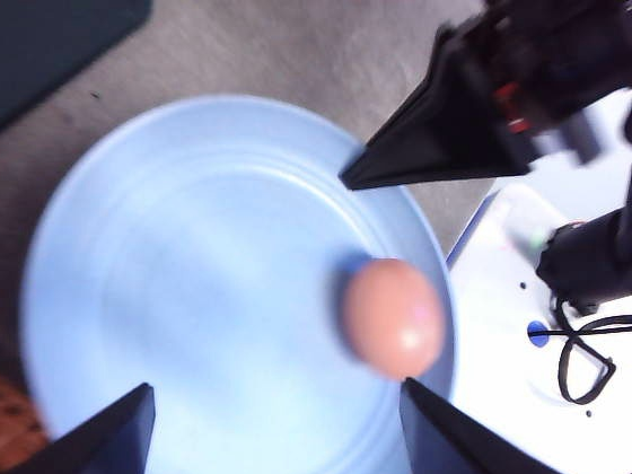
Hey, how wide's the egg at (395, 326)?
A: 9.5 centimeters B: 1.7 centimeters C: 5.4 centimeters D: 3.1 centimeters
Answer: C
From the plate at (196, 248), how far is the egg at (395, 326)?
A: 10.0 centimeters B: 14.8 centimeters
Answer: A
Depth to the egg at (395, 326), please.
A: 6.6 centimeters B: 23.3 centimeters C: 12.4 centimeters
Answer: B
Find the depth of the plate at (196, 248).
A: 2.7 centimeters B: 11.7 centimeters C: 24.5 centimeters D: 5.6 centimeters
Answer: C
